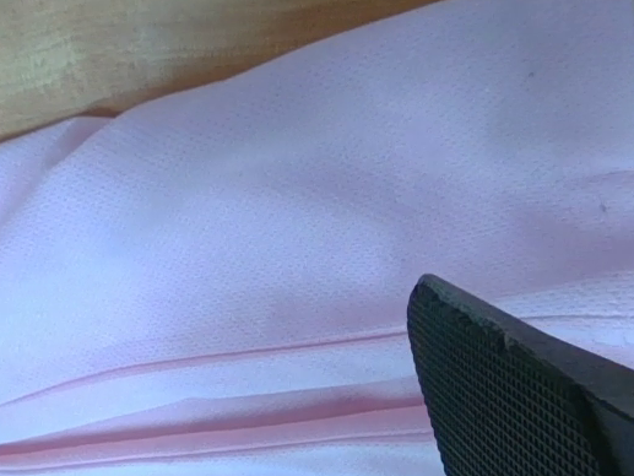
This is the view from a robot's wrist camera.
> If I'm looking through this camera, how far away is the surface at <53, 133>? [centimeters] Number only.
20.3
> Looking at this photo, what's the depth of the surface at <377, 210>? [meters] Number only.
0.200
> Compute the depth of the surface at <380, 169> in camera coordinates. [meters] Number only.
0.194
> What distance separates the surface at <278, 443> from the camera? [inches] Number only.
9.6
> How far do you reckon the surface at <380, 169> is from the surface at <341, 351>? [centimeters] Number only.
5.6
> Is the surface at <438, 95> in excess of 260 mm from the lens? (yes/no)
No
